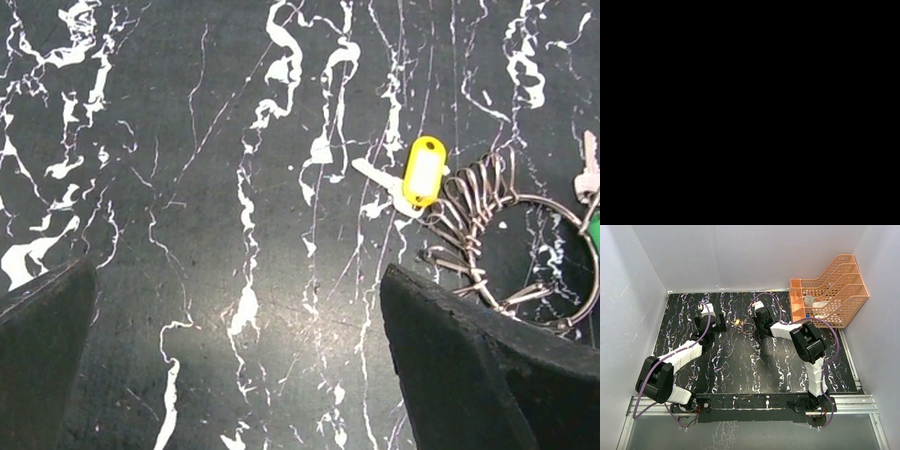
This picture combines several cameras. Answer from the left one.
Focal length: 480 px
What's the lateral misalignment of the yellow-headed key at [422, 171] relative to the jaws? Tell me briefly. From here, 113 mm right.
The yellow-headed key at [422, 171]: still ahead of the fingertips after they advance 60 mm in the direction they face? yes
